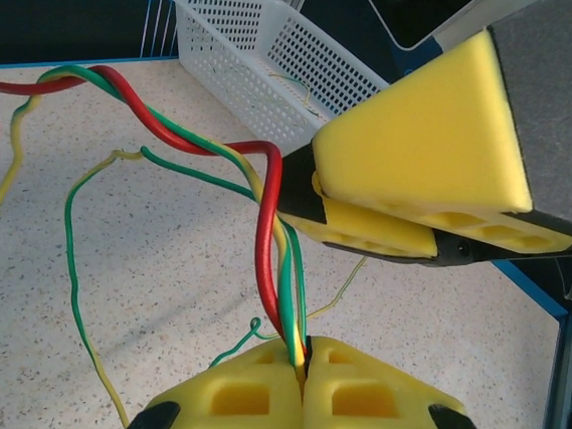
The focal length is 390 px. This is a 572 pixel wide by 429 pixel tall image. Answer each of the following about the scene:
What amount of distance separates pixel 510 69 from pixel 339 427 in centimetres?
6.9

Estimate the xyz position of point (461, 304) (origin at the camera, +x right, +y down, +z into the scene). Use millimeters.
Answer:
(233, 120, 508)

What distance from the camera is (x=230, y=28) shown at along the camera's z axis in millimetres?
667

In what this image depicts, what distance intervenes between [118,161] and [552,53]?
1.400 feet

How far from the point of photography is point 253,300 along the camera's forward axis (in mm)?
381

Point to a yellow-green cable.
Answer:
[290, 278]

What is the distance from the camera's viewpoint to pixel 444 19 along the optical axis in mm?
137

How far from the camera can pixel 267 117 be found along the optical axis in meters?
0.520

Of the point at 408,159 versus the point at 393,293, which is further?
the point at 393,293

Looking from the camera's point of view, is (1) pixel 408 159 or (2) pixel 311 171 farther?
(2) pixel 311 171

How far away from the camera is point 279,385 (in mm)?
69

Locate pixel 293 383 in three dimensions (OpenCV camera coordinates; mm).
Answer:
(1, 30, 69)

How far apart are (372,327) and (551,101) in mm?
377

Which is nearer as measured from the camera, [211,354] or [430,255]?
[430,255]

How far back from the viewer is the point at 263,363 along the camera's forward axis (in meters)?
0.078

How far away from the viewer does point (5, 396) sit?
0.254 metres

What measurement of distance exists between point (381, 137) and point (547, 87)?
0.033 m

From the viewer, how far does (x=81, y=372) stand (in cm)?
28.0

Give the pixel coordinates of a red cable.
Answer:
[267, 238]
